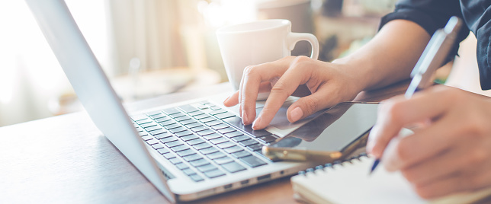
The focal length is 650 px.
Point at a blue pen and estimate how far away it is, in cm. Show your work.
Pixel: (431, 60)
Endpoints: (370, 173), (457, 17)
Apparent size = sqrt((457 - 370)^2 + (173 - 17)^2) = 179 px
Physical size ≈ 14.7 cm
Depth = focal length * physical size / apparent size = 650 * 14.7 / 179 = 53.4 cm
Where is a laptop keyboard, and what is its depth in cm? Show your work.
Pixel: (203, 139)
Endpoints: (134, 124), (270, 160)
Apparent size = sqrt((270 - 134)^2 + (160 - 124)^2) = 141 px
Physical size ≈ 14.5 cm
Depth = focal length * physical size / apparent size = 650 * 14.5 / 141 = 66.8 cm
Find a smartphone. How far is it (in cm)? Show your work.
Pixel: (326, 134)
Endpoints: (268, 157), (375, 114)
Apparent size = sqrt((375 - 268)^2 + (157 - 114)^2) = 115 px
Physical size ≈ 11.0 cm
Depth = focal length * physical size / apparent size = 650 * 11.0 / 115 = 62.2 cm
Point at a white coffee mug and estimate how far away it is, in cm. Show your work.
Pixel: (258, 45)
Endpoints: (221, 52), (313, 35)
Apparent size = sqrt((313 - 221)^2 + (52 - 35)^2) = 94 px
Physical size ≈ 11.6 cm
Depth = focal length * physical size / apparent size = 650 * 11.6 / 94 = 80.2 cm
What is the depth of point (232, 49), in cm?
80.8
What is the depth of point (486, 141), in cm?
51.4
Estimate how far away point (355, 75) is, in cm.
80.7
